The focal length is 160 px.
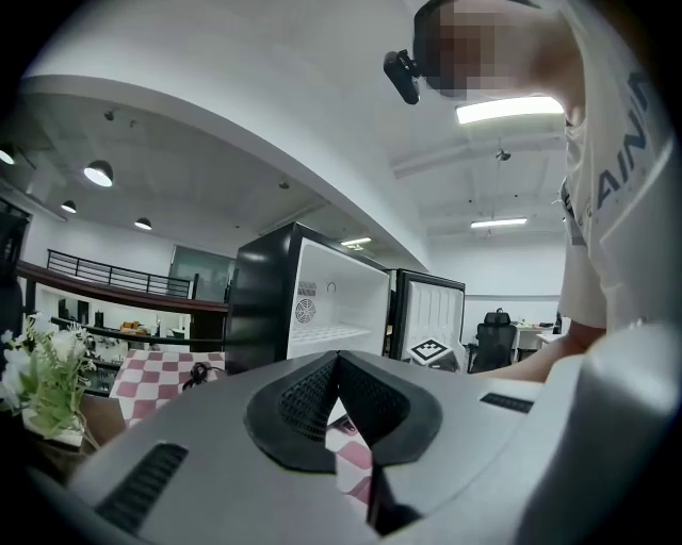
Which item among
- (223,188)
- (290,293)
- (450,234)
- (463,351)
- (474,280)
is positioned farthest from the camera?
(450,234)

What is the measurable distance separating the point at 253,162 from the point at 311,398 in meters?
3.144

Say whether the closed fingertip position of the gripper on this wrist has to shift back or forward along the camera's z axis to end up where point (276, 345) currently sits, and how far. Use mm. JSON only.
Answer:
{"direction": "forward", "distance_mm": 121}

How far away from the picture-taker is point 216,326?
32.04 inches

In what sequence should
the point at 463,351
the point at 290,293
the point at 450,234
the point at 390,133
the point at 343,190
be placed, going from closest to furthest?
the point at 290,293 < the point at 463,351 < the point at 343,190 < the point at 390,133 < the point at 450,234

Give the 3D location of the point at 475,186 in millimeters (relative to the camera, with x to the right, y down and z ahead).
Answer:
(2741, -1718, 2386)

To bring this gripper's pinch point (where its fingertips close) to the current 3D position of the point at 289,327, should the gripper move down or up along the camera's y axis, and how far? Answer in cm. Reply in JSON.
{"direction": "down", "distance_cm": 3.4}

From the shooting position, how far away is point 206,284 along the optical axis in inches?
153.13

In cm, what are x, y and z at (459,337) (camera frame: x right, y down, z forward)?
(54.7, 29.1, 59.2)

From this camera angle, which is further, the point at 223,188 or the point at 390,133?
the point at 223,188

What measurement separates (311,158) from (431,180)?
2574mm

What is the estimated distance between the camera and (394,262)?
488.0cm

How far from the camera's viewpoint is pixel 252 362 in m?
0.280

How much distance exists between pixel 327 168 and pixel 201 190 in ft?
10.592

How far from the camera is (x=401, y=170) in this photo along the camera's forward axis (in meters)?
2.560

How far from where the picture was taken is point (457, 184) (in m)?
2.516

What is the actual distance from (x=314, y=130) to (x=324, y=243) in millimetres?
1693

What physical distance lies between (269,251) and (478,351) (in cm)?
237.9

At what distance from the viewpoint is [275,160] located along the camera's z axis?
112.9 centimetres

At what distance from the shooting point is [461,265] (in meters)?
3.717

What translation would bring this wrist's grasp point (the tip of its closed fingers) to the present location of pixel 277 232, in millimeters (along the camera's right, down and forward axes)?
(-120, -129, 176)

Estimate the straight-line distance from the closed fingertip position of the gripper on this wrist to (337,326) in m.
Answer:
0.466

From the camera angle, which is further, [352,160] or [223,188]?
[223,188]

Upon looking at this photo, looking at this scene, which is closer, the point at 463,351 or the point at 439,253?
the point at 463,351

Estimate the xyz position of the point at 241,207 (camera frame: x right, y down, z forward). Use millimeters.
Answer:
(-2383, -1646, 3495)

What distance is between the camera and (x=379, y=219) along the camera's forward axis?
2176mm

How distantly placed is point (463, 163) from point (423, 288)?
3.015 m
